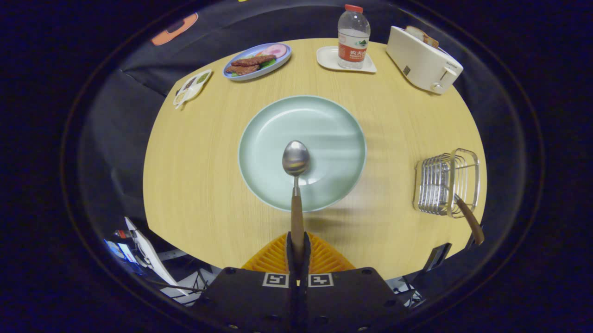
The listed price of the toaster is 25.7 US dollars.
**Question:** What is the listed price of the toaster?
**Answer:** 25.7 US dollars

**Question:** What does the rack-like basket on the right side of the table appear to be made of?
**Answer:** Metal wire

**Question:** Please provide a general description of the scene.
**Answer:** The photograph shows a wide, fisheye view of a light-coloured table with a large plate near its centre and a utensil extending over it from the gripper. Around the table are a dish of food, a bottle, a white appliance resembling a toaster, and a rack-like basket. The surroundings are largely dark, with some equipment visible near the lower edges.

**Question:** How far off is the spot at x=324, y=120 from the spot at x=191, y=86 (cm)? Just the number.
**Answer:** 48.7

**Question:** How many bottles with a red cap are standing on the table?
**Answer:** There is one bottle with a red cap on the table.

